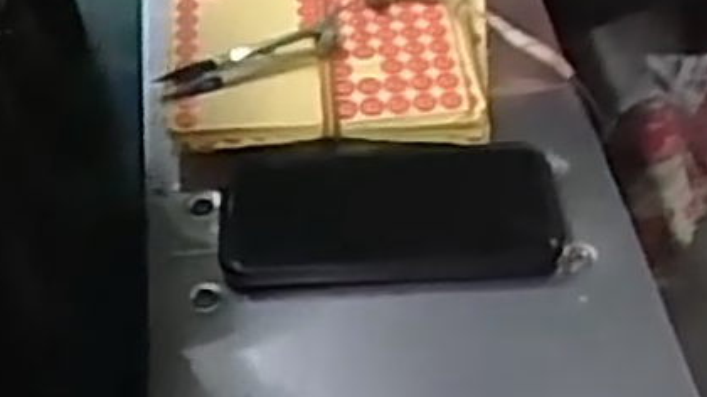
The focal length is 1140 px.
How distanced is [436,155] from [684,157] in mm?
844

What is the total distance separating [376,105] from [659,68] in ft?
2.590

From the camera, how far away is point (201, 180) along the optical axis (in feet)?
2.013

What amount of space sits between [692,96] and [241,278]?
35.45 inches

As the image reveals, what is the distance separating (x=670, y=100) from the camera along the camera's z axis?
1.332 meters

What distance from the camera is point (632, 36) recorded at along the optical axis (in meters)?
1.461

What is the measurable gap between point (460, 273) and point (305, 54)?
0.526ft

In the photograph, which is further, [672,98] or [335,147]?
[672,98]

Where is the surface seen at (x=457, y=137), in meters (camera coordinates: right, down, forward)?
(0.056, -0.033, 0.623)

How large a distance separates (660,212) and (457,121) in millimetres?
831

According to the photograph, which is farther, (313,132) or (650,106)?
(650,106)

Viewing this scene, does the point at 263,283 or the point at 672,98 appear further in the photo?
the point at 672,98

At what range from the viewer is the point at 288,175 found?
0.608 metres

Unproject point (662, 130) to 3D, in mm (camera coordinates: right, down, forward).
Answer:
(360, -79, 1354)

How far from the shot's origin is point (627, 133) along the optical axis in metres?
1.361

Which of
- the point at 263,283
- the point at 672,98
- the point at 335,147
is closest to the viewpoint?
the point at 263,283

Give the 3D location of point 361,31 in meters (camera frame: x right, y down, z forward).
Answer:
(0.004, -0.097, 0.661)

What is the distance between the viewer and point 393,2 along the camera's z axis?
0.678m

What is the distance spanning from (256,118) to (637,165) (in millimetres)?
861

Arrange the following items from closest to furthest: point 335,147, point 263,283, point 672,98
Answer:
1. point 263,283
2. point 335,147
3. point 672,98

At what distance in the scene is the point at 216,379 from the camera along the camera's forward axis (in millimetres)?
812

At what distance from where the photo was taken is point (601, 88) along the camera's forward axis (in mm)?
1543

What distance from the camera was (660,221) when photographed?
54.77 inches
